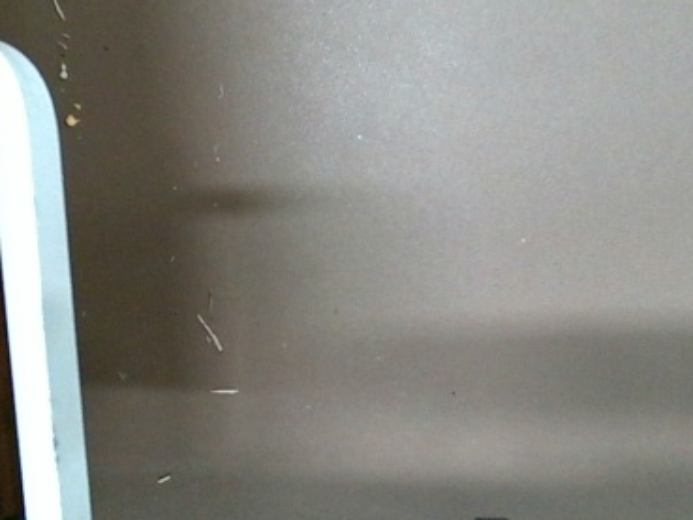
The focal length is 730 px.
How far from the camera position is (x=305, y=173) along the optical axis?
0.889ft

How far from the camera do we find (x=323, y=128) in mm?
268

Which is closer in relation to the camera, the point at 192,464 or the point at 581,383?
the point at 581,383

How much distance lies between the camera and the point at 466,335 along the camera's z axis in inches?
10.61

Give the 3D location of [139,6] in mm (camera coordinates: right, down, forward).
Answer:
(-79, -97, 272)

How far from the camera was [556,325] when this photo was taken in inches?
10.39

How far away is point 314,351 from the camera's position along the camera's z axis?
0.279m

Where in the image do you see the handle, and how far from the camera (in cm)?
(46, 367), 13.1 cm

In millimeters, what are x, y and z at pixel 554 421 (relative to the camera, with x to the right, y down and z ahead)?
(75, 59, 268)

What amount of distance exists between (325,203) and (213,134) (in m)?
0.051

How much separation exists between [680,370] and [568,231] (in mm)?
62

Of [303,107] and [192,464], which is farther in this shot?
[192,464]

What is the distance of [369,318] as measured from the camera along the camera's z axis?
27.4cm

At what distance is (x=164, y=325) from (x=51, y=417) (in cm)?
15.7

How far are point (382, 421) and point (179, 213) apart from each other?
0.367 ft

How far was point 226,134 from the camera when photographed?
0.274m

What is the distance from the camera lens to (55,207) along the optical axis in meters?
0.134
